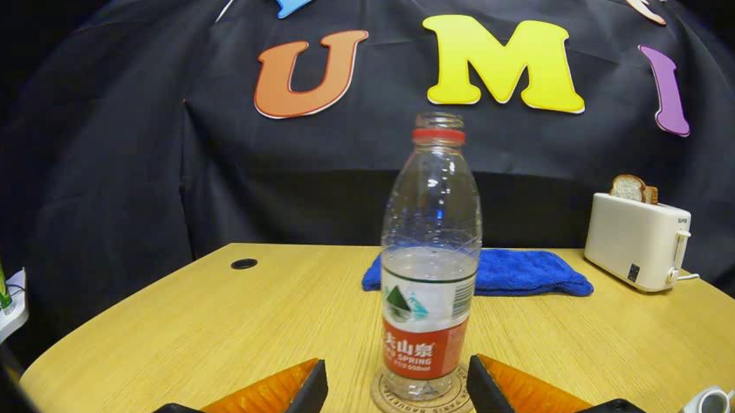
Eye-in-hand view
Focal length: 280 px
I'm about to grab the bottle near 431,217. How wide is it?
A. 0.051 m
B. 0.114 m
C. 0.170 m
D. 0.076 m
A. 0.051 m

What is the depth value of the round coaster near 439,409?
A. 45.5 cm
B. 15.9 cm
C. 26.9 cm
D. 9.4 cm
B. 15.9 cm

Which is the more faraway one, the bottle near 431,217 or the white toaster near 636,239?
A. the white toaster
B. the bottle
A. the white toaster

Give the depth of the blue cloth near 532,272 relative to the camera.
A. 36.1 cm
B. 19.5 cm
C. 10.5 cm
A. 36.1 cm

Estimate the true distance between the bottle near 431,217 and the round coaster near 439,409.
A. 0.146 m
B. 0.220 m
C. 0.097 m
A. 0.146 m

